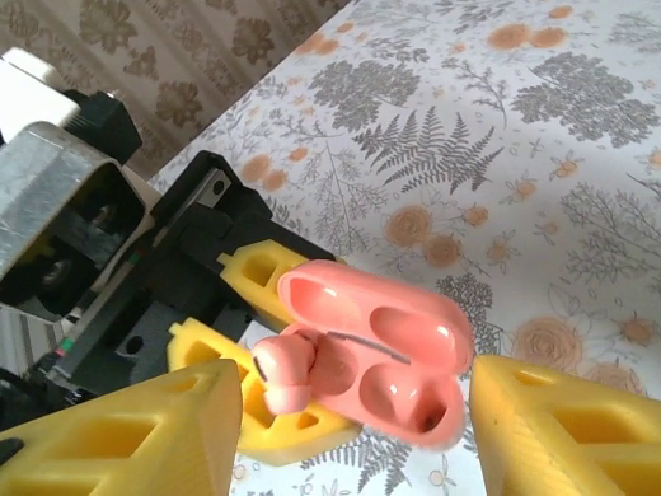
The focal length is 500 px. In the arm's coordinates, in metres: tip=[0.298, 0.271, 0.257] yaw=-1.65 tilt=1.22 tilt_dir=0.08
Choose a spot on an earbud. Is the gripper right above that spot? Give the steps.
Earbud: at (285, 356)
Where the gripper would land: (435, 449)
Gap right in the picture ≈ -0.033 m
Gap up in the picture ≈ 0.022 m
Picture right, in the arm's axes = (cos(yaw), sin(yaw)) = (cos(-1.65), sin(-1.65)) = (-0.079, -0.997)
Picture up, in the arm's axes = (-sin(yaw), cos(yaw)) = (0.997, -0.079)
Move = gap right × picture right + gap up × picture up = -0.033 × (-0.079, -0.997) + 0.022 × (0.997, -0.079) = (0.025, 0.031) m
New position = tip + move = (0.298, 0.271) + (0.025, 0.031) = (0.323, 0.302) m
Distance to move = √(0.025² + 0.031²) = 0.040 m
Lined up (within 0.02 m)? 0.040 ≥ 0.02, so no
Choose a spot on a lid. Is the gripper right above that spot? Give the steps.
Lid: at (333, 298)
Where the gripper would land: (435, 449)
Gap right in the picture ≈ -0.019 m
Gap up in the picture ≈ 0.039 m
Picture right, in the arm's axes = (cos(yaw), sin(yaw)) = (cos(-1.65), sin(-1.65)) = (-0.079, -0.997)
Picture up, in the arm's axes = (-sin(yaw), cos(yaw)) = (0.997, -0.079)
Move = gap right × picture right + gap up × picture up = -0.019 × (-0.079, -0.997) + 0.039 × (0.997, -0.079) = (0.040, 0.016) m
New position = tip + move = (0.298, 0.271) + (0.040, 0.016) = (0.338, 0.287) m
Distance to move = √(0.040² + 0.016²) = 0.043 m
Lined up (within 0.02 m)? 0.043 ≥ 0.02, so no
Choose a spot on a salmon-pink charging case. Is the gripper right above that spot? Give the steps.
Salmon-pink charging case: at (392, 340)
Where the gripper would land: (435, 449)
Gap right in the picture ≈ -0.005 m
Gap up in the picture ≈ 0.027 m
Picture right, in the arm's axes = (cos(yaw), sin(yaw)) = (cos(-1.65), sin(-1.65)) = (-0.079, -0.997)
Picture up, in the arm's axes = (-sin(yaw), cos(yaw)) = (0.997, -0.079)
Move = gap right × picture right + gap up × picture up = -0.005 × (-0.079, -0.997) + 0.027 × (0.997, -0.079) = (0.027, 0.003) m
New position = tip + move = (0.298, 0.271) + (0.027, 0.003) = (0.325, 0.274) m
Distance to move = √(0.027² + 0.003²) = 0.027 m
Lined up (within 0.02 m)? 0.027 ≥ 0.02, so no
